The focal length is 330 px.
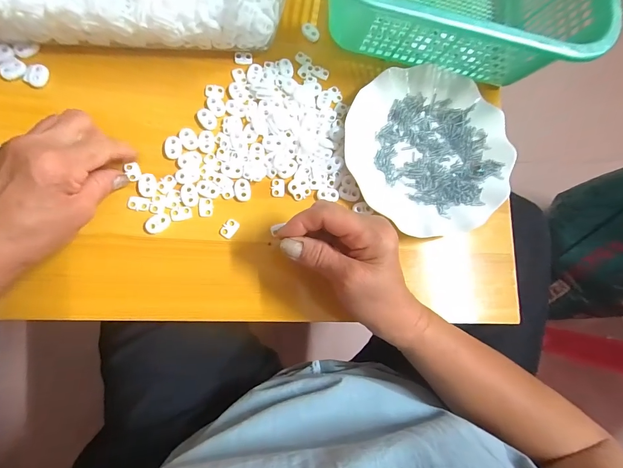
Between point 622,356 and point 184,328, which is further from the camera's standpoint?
point 622,356

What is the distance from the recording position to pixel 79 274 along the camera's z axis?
29.5 centimetres

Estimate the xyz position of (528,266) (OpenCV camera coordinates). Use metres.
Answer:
(0.266, 0.040, 0.409)

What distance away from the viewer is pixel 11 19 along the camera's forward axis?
0.916ft

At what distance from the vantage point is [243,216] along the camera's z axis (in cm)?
32.9

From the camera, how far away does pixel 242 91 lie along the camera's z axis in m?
0.348

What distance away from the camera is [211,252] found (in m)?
0.322

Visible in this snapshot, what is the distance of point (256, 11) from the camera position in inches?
12.14

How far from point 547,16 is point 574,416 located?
42.4 centimetres

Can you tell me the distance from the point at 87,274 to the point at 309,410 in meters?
0.226

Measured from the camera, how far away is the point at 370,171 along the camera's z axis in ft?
1.140

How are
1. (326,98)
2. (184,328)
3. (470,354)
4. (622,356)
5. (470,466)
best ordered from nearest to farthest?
1. (470,466)
2. (470,354)
3. (184,328)
4. (326,98)
5. (622,356)

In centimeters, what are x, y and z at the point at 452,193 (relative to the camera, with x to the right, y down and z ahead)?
(15.0, -4.4, 35.7)

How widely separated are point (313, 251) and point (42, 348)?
74.0cm

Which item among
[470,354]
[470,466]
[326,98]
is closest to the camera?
[470,466]

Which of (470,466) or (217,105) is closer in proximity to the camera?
(470,466)

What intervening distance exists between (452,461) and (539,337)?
0.829ft

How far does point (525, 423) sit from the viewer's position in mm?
284

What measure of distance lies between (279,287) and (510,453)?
23.7 centimetres

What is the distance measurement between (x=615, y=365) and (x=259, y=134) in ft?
3.494

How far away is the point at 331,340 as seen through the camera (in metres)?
0.793

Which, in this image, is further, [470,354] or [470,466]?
[470,354]

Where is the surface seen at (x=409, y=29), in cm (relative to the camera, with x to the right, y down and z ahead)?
(9.4, -19.6, 32.0)
